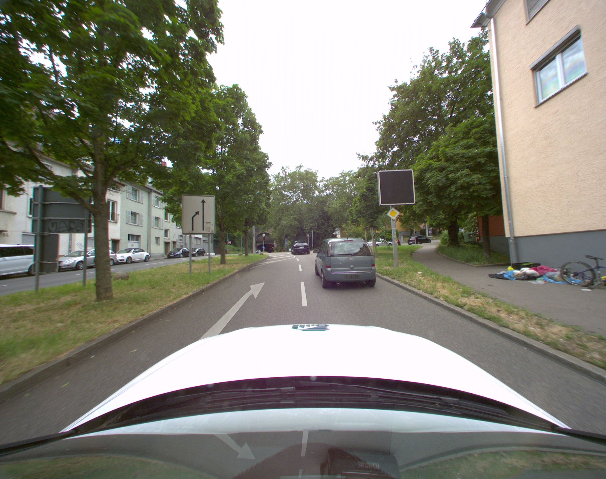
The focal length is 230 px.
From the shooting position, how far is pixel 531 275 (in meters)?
6.62

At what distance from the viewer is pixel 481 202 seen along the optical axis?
9400 mm

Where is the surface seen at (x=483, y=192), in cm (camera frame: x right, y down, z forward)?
(698, -178, 900)

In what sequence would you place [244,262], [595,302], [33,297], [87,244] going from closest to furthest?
1. [595,302]
2. [33,297]
3. [87,244]
4. [244,262]

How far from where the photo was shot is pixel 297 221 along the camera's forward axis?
1996 inches

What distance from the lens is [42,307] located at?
492 centimetres

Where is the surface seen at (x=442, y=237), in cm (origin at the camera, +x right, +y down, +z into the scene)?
(1688, -3, 2823)

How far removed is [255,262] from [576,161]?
48.7ft

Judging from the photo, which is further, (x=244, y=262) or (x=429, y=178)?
(x=244, y=262)

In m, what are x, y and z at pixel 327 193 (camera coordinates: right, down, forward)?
(4.93, -10.59, 54.81)

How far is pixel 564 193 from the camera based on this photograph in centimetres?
638

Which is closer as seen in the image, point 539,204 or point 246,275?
point 539,204

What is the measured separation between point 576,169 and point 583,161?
235mm

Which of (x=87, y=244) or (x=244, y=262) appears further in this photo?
(x=244, y=262)

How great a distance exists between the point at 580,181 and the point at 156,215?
128 feet

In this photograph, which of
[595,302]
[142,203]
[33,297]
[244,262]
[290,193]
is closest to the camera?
[595,302]

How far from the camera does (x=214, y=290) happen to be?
7.18 meters

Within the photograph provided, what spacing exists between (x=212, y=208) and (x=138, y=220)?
26.5 meters

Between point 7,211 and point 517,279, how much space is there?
91.0 feet

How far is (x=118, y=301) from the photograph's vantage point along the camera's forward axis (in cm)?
527

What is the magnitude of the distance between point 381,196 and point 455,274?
4187 mm

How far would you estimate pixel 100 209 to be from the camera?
18.0 ft

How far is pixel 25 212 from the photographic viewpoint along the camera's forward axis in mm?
17006
